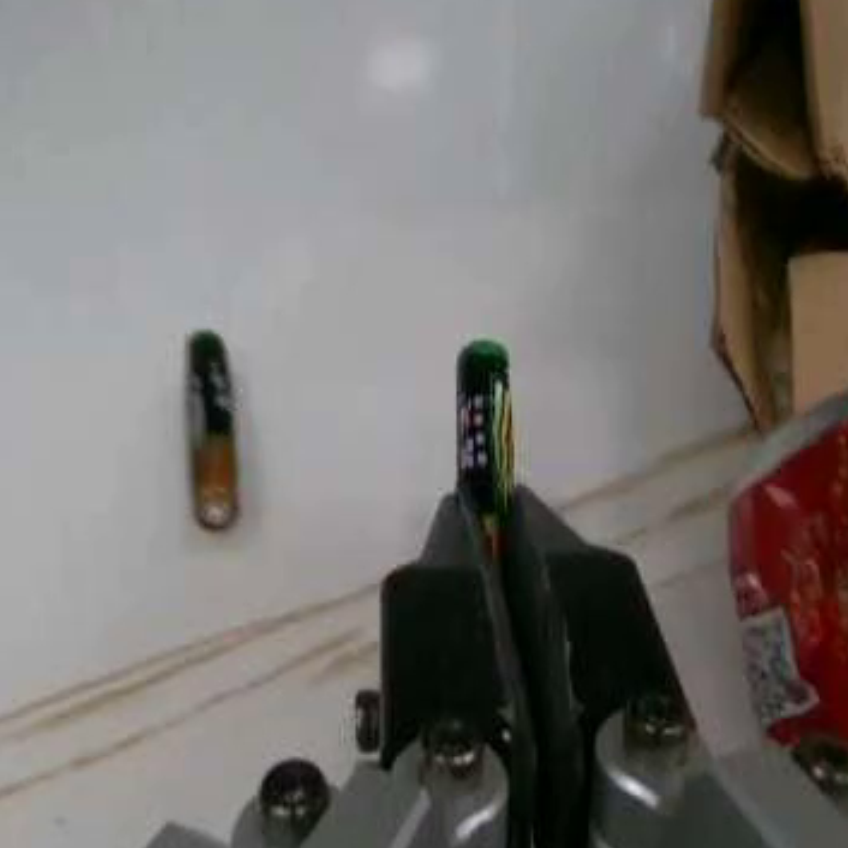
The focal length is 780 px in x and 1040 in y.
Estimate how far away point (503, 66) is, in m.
0.240
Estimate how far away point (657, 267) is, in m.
0.184
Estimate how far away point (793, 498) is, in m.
0.107
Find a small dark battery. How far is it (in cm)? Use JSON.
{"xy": [210, 387], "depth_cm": 17.2}
